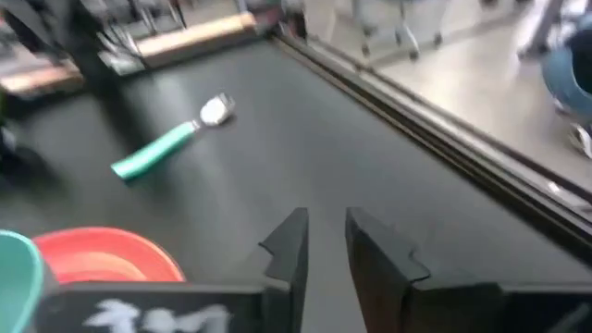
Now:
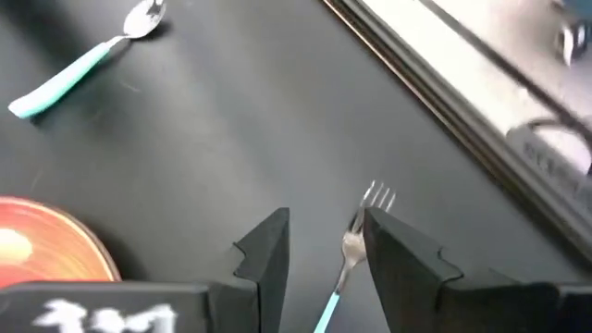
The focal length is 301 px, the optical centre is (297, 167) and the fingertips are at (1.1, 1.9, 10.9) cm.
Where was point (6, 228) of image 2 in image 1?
[102, 252]
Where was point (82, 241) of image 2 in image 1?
[161, 258]
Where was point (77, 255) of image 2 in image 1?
[155, 270]
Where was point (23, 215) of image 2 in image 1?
[118, 241]
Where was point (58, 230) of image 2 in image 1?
[143, 251]
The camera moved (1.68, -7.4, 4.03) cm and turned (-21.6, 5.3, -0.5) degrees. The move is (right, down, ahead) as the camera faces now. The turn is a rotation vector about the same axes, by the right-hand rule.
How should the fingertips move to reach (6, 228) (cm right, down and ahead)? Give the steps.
Same point in image 1: (102, 252)
Lens distortion: small
With the camera's turn undone = (102, 252) rotated by (21.6, -5.3, 0.5) degrees = (67, 136)
Parallax in y = 136 - 228 = -92 px
Pixels from centre = 136 - 167 = -31 px
Depth = (focal length * move down - pixels from centre * move ahead) / parallax = (301 * (-7.4) - (-31) * 4.03) / (-92) = (-2227.4 - (-124.93)) / (-92) = -2102.47 / (-92) = 22.9 cm
Right of the camera ~ -22.4 cm
Down from the camera ~ 4.7 cm
From the fingertips = (right, down, depth) - fingertips = (-22.4, 4.7, 22.9) - (1.1, 1.9, 10.9) = (-23.5, 2.8, 12.0) cm
Would closing now pinch that exact spot? no
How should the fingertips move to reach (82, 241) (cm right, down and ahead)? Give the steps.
Same point in image 1: (161, 258)
Lens distortion: small
With the camera's turn undone = (161, 258) rotated by (21.6, -5.3, 0.5) degrees = (132, 142)
Parallax in y = 142 - 241 = -99 px
Pixels from centre = 142 - 167 = -25 px
Depth = (focal length * move down - pixels from centre * move ahead) / parallax = (301 * (-7.4) - (-25) * 4.03) / (-99) = (-2227.4 - (-100.75)) / (-99) = -2126.65 / (-99) = 21.5 cm
Right of the camera ~ -15.5 cm
Down from the camera ~ 5.4 cm
From the fingertips = (right, down, depth) - fingertips = (-15.5, 5.4, 21.5) - (1.1, 1.9, 10.9) = (-16.6, 3.5, 10.6) cm
Would closing now pinch that exact spot? no
